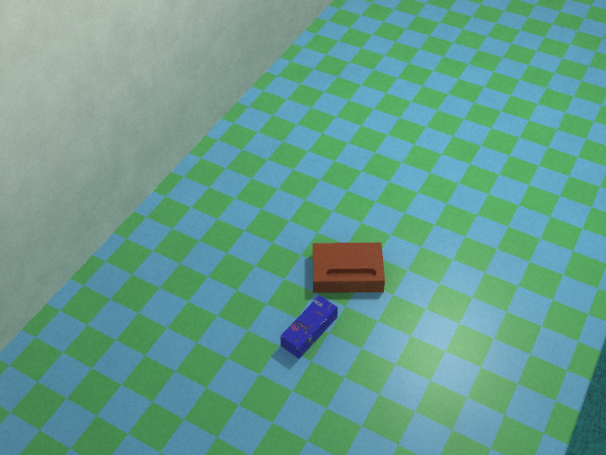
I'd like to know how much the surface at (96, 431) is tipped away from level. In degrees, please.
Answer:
around 0°
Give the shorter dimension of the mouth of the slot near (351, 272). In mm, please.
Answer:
around 13 mm
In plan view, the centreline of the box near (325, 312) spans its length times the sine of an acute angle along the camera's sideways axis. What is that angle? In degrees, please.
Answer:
around 40°
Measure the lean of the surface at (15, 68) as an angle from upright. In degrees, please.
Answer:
around 0°
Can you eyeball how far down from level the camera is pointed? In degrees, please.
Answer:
around 49°
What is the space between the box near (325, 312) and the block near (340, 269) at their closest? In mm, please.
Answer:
around 19 mm
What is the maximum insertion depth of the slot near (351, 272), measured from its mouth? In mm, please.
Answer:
around 7 mm
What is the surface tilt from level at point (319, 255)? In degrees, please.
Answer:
around 0°
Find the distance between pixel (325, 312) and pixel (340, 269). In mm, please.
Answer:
around 66 mm
